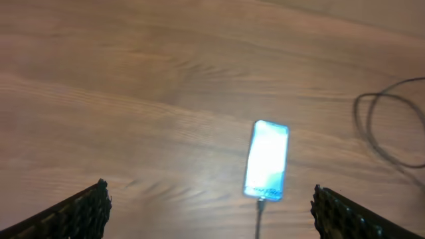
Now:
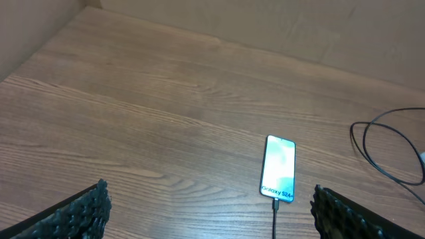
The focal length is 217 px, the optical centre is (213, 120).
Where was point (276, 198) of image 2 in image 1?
[261, 198]
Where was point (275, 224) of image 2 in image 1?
[261, 228]
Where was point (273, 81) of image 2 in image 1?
[266, 46]
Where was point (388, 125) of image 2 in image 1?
[400, 96]
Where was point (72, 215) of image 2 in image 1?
on the gripper
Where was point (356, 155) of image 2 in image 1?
[357, 136]
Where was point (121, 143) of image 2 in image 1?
[81, 145]
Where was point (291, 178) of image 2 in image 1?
[280, 172]
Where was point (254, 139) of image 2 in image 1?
[239, 126]
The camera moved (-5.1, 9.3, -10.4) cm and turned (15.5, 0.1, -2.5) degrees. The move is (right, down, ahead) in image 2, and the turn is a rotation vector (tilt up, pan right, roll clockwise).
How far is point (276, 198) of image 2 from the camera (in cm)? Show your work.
Same point in image 1: (261, 198)
Lens distortion: small
With the camera's turn undone = (261, 198) rotated by (-15.5, -0.1, 2.5) degrees = (263, 276)
Parallax in y = 276 - 198 = 78 px
Pixels from centre = 276 - 120 = 156 px
Depth = (focal length * move down - pixels from centre * move ahead) / parallax = (217 * 9.3 - 156 * (-10.4)) / 78 = (2018.1 - (-1622.4)) / 78 = 3640.5 / 78 = 46.7 cm
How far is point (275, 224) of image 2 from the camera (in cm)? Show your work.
Same point in image 1: (261, 228)
Lens distortion: small
With the camera's turn undone = (261, 228) rotated by (-15.5, -0.1, 2.5) degrees = (263, 318)
Parallax in y = 318 - 224 = 94 px
Pixels from centre = 318 - 120 = 198 px
Depth = (focal length * move down - pixels from centre * move ahead) / parallax = (217 * 9.3 - 198 * (-10.4)) / 94 = (2018.1 - (-2059.2)) / 94 = 4077.3 / 94 = 43.4 cm
